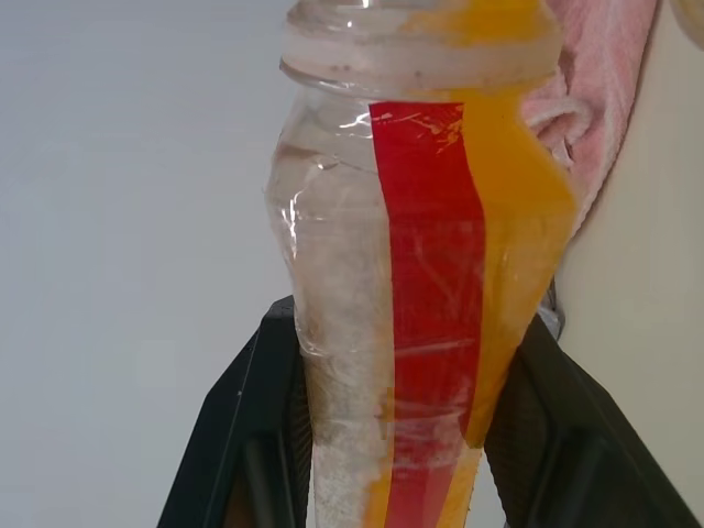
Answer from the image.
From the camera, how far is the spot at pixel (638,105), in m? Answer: about 0.341 m
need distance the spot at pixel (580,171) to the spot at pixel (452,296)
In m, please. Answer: about 0.397 m
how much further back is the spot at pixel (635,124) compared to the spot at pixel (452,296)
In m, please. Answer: about 0.284 m
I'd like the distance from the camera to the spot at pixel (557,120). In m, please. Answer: about 0.393 m
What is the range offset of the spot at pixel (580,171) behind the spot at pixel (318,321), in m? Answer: about 0.329 m
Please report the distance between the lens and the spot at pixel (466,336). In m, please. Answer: about 0.063 m
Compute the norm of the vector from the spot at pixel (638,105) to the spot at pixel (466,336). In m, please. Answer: about 0.375 m
